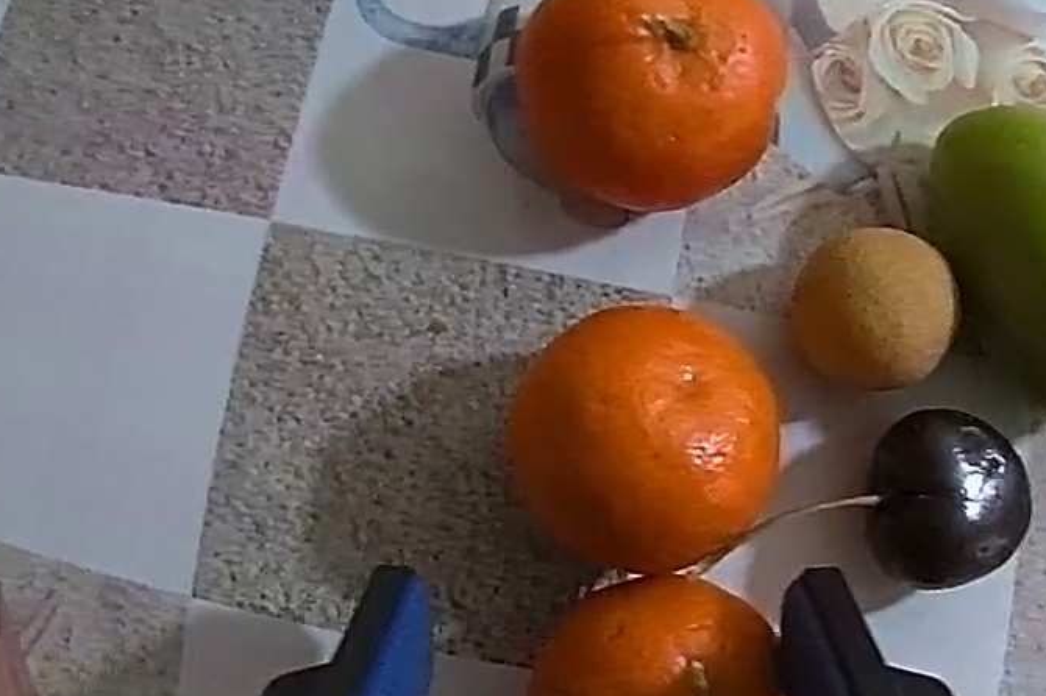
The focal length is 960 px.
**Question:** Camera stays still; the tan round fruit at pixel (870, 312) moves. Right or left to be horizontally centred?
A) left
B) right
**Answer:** A) left

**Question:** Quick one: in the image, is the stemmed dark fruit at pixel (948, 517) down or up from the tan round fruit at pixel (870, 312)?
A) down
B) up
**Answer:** A) down

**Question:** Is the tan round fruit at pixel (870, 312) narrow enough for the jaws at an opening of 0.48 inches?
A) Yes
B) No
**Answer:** B) No

